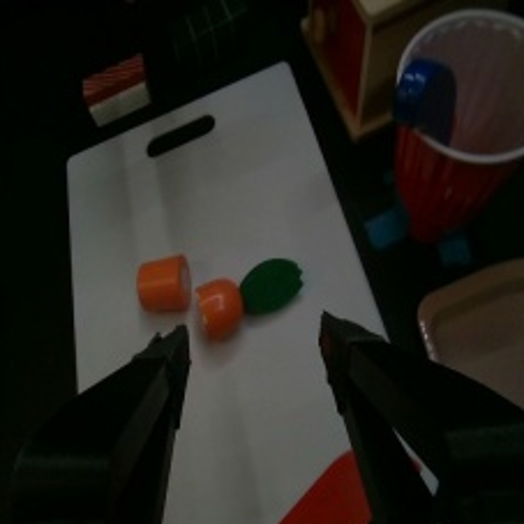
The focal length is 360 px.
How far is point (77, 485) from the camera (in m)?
0.071
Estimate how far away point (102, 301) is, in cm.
36.0
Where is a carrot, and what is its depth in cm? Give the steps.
Location: (213, 294)
Edge pixels: (198, 315), (241, 304)
Apparent size = √((241 − 198)² + (315 − 304)²) = 44 px
Physical size ≈ 3.7 cm
Distance = focal length × physical size / apparent size = 360 × 3.7 / 44 = 30.3 cm
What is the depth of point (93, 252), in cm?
38.3
